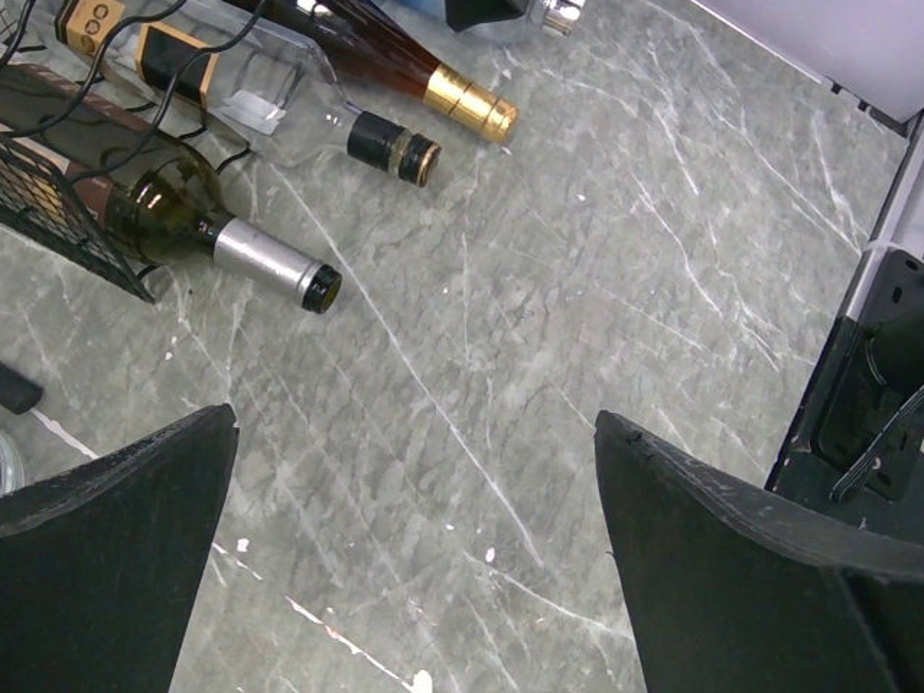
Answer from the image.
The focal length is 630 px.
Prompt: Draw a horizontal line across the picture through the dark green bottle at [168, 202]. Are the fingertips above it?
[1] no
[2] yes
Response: 1

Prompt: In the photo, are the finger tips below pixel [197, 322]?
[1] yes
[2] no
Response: 1

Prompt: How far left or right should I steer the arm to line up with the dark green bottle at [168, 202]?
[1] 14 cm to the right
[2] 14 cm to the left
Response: 2

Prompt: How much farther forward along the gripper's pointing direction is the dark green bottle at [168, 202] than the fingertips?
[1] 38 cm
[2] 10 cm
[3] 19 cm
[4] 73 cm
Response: 3

